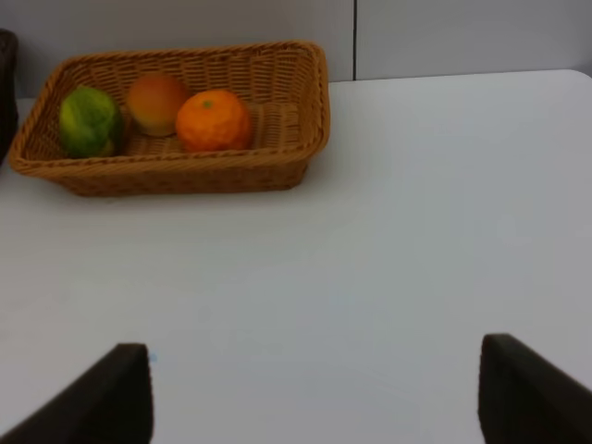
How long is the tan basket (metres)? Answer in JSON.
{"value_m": 0.298}
